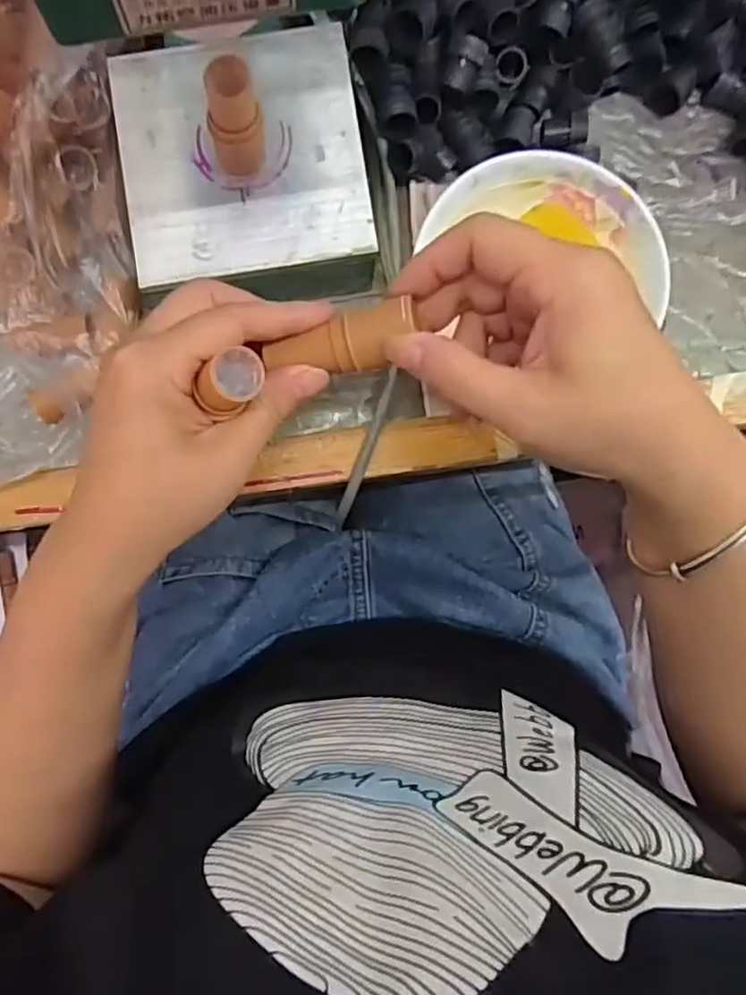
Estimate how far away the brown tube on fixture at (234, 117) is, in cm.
30.7
